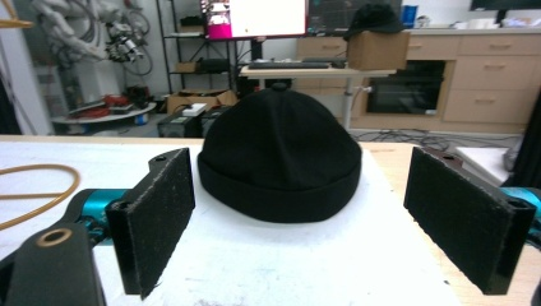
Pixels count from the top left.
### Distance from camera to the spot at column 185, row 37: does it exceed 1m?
yes

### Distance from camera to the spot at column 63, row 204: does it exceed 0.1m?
yes

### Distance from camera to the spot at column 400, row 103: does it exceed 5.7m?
no

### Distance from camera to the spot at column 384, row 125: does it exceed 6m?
no

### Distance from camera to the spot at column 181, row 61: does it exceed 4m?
no

